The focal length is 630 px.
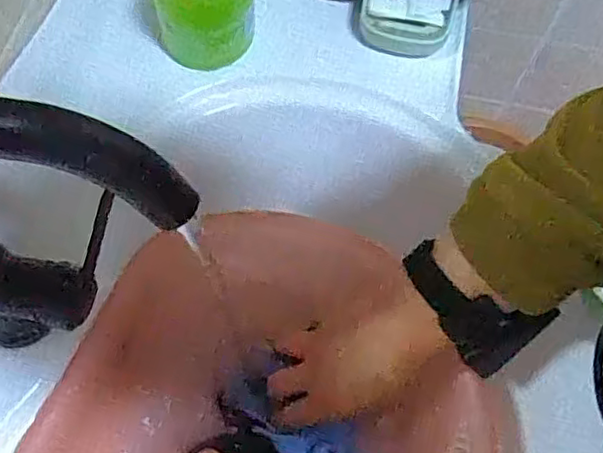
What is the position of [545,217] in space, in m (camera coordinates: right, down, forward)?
(0.128, -0.005, 0.337)

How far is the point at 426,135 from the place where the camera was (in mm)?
548

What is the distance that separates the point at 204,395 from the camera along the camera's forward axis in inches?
21.05

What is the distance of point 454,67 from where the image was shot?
1.854 feet

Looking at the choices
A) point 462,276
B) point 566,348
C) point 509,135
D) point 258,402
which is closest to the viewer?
point 462,276

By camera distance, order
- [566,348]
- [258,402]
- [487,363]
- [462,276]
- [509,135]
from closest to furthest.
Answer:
[462,276], [487,363], [566,348], [258,402], [509,135]

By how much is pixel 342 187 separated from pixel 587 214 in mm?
287

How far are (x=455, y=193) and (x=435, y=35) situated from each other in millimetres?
142

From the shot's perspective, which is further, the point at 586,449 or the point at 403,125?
the point at 403,125

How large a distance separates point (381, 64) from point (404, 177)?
0.341 feet

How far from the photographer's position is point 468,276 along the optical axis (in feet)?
1.249

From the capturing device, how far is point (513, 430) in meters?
0.473

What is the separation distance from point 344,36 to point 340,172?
0.407 ft

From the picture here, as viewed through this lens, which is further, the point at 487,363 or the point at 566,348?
the point at 566,348

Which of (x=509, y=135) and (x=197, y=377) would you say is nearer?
(x=197, y=377)

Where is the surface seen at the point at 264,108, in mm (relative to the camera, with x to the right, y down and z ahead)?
(-33, -106, 563)

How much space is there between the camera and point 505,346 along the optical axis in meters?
0.427

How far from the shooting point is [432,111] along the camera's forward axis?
0.554m

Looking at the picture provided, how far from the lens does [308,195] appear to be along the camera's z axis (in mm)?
597

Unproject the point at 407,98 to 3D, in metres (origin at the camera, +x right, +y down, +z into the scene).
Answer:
(0.093, -0.113, 0.560)

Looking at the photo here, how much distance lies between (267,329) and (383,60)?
0.262 m

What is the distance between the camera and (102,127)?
23.6 centimetres

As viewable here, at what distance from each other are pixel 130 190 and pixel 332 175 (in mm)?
359
